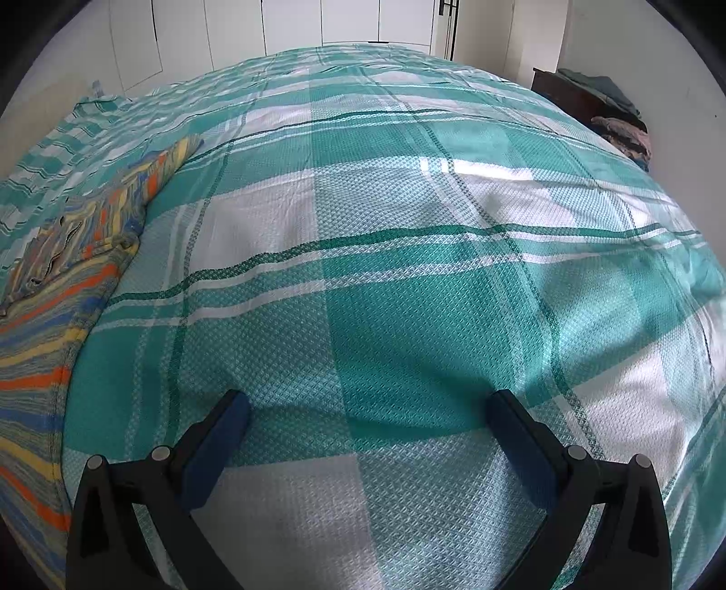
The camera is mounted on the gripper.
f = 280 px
**Question:** please estimate depth for the surface at x=596, y=302
**Answer:** around 0.107 meters

**Question:** Depth of the surface at x=225, y=204 from the viewer?
**Answer:** around 0.154 meters

**Question:** For this image, determine the depth of the surface at x=591, y=257.
**Answer:** around 0.128 meters

**Question:** Which is the more faraway one, the surface at x=212, y=440 or the surface at x=406, y=379?
**Answer:** the surface at x=406, y=379

